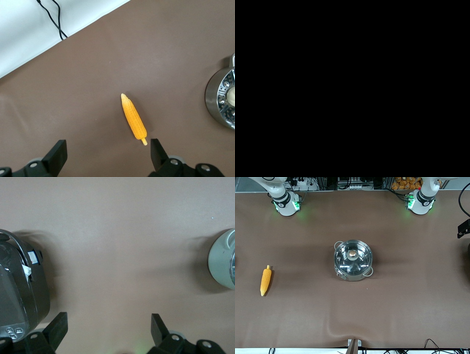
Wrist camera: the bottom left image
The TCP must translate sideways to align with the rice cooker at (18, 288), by 302 millimeters left.
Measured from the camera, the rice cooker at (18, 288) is 438 millimeters away.
